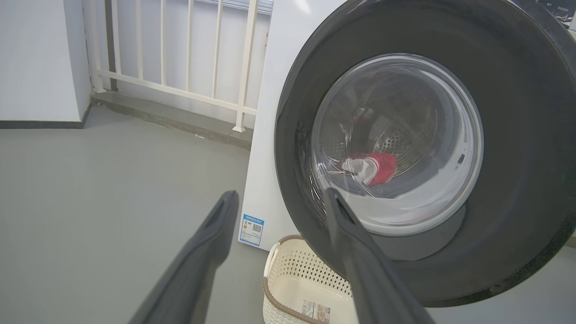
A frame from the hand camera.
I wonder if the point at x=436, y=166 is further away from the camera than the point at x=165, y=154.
No.
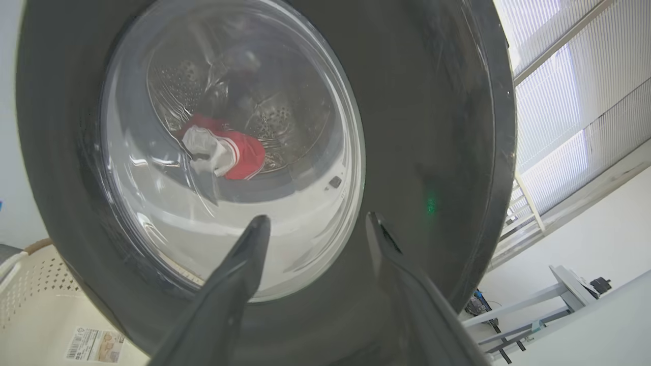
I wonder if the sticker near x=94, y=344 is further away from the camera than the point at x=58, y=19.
Yes.
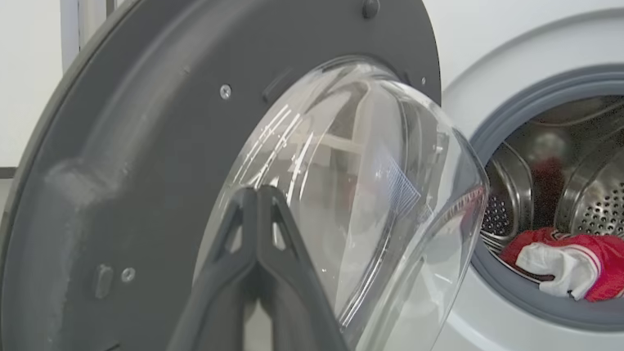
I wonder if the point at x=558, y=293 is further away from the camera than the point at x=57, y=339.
Yes.
